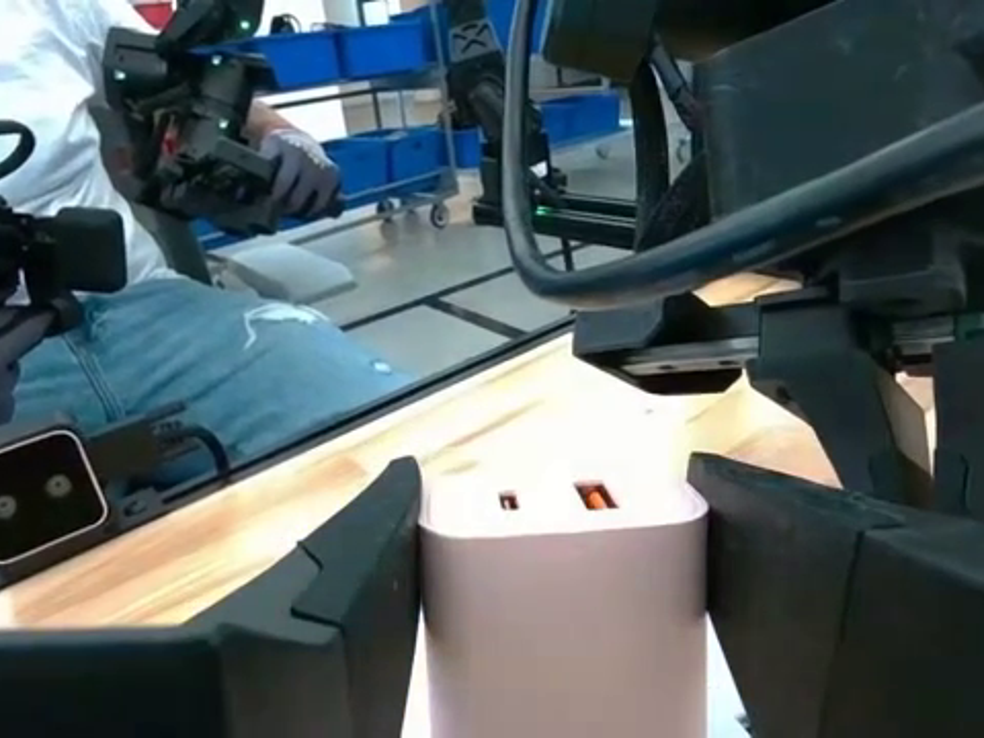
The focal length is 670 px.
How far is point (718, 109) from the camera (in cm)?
12.3
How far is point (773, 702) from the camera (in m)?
0.07
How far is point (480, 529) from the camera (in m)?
0.09
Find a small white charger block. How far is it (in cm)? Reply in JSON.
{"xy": [560, 560], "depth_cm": 8.5}
